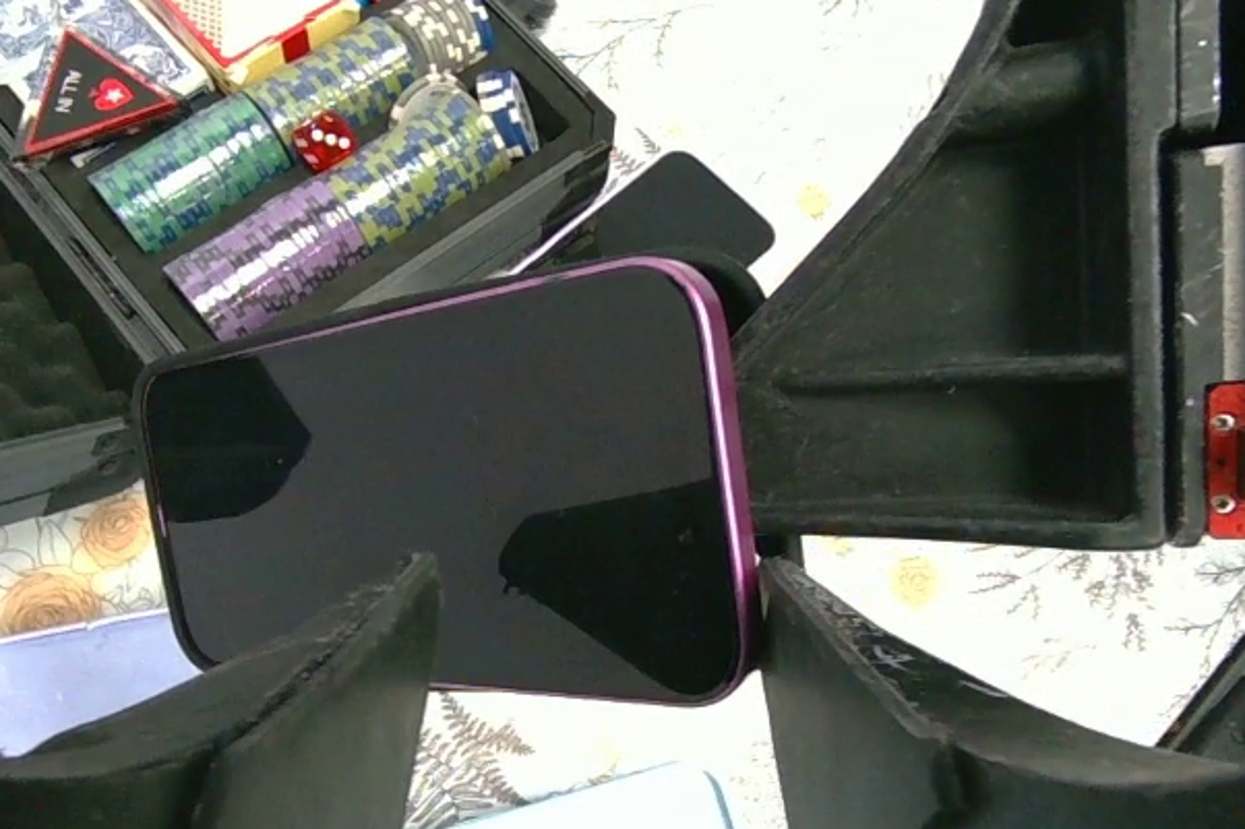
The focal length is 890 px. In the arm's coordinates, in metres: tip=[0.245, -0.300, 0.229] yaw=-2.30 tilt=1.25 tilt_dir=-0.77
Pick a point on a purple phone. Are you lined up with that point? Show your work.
Purple phone: at (493, 426)
Going straight down, the gripper lands at: (584, 578)
Gap right in the image ≈ -0.016 m
Gap up in the image ≈ 0.024 m
Image right, in the arm's axes = (cos(yaw), sin(yaw)) = (cos(-2.30), sin(-2.30)) = (-0.666, -0.746)
Image up, in the arm's axes = (-sin(yaw), cos(yaw)) = (0.746, -0.666)
Move = gap right * image right + gap up * image up = -0.016 * (-0.666, -0.746) + 0.024 * (0.746, -0.666) = (0.029, -0.004) m
New position = tip + move = (0.245, -0.300) + (0.029, -0.004) = (0.274, -0.304) m
Distance to move = sqrt(0.029^2 + (-0.004)^2) = 0.029 m
Lined up (within 0.02 m)? 0.029 >= 0.02, so no
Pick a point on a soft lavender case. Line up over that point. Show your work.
Soft lavender case: at (687, 280)
Going straight down, the gripper lands at: (584, 578)
Gap right in the image ≈ 0.011 m
Gap up in the image ≈ 0.035 m
Image right, in the arm's axes = (cos(yaw), sin(yaw)) = (cos(-2.30), sin(-2.30)) = (-0.666, -0.746)
Image up, in the arm's axes = (-sin(yaw), cos(yaw)) = (0.746, -0.666)
Move = gap right * image right + gap up * image up = 0.011 * (-0.666, -0.746) + 0.035 * (0.746, -0.666) = (0.019, -0.032) m
New position = tip + move = (0.245, -0.300) + (0.019, -0.032) = (0.264, -0.332) m
Distance to move = sqrt(0.019^2 + (-0.032)^2) = 0.037 m
Lined up already (within 0.02 m)? 0.037 >= 0.02, so no
